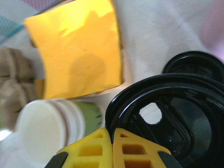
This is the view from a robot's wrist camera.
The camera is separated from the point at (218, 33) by 18.1 cm.
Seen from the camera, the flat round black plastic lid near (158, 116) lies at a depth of 26.3 cm.
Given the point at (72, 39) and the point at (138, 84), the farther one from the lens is the point at (72, 39).
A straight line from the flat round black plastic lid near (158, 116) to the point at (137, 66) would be 10.5 cm long.
